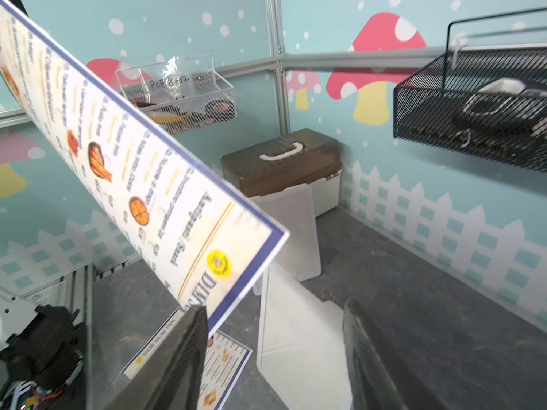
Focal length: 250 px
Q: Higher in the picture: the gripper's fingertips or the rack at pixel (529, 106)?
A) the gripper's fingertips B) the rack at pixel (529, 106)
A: B
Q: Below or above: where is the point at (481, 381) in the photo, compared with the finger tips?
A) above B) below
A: B
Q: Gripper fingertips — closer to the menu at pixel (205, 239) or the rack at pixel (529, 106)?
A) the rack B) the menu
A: B
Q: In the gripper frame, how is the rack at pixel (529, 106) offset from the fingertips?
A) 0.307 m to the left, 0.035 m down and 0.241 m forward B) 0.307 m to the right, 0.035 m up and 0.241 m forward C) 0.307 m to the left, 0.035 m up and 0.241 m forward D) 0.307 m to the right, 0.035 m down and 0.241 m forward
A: B
